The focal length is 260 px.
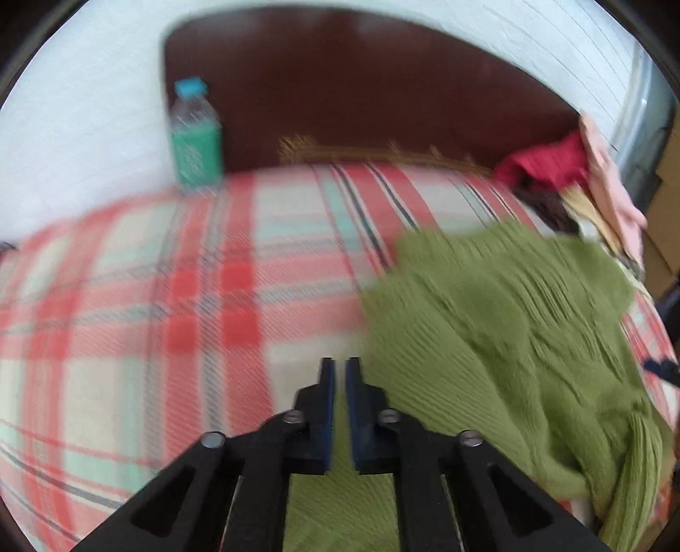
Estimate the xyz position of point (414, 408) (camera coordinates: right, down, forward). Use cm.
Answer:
(3.8, 5.8, 12.3)

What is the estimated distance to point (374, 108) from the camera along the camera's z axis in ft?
0.92

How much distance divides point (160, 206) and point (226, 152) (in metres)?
0.11

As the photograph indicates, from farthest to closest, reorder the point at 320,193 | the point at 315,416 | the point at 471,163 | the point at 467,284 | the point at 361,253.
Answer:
the point at 471,163, the point at 320,193, the point at 361,253, the point at 467,284, the point at 315,416

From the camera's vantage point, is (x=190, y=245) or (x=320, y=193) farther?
(x=320, y=193)

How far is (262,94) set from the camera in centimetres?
23.5

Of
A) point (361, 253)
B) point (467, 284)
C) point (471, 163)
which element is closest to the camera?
point (467, 284)

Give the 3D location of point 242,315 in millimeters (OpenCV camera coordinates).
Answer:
(-74, 15, 183)

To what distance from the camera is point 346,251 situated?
0.763ft

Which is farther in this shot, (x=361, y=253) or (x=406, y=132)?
(x=406, y=132)

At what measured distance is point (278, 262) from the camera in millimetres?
217

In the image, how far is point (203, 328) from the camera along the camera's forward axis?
17.4 centimetres

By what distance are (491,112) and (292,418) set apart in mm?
466

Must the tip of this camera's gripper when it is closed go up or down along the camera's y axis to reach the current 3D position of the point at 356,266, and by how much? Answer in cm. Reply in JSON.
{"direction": "up", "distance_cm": 6.0}

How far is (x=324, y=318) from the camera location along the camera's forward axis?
0.624 ft

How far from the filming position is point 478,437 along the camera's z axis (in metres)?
0.06

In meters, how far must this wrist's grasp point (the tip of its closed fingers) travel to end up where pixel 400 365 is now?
0.04

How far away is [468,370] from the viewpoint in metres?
0.13

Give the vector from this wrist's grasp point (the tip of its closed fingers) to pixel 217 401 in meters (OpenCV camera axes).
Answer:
(-0.080, 0.034, 0.015)

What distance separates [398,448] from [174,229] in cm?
28.2

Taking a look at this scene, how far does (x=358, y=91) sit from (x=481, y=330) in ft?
1.01

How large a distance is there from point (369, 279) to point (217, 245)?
143mm

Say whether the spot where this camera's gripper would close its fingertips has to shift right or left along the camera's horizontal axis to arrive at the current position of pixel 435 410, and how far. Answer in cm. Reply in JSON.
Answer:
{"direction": "right", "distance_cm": 4.9}

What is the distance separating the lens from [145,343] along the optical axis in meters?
0.16

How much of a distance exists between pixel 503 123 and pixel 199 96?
17.67 inches

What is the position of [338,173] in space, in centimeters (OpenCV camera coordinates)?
(-0.4, -15.9, 31.7)
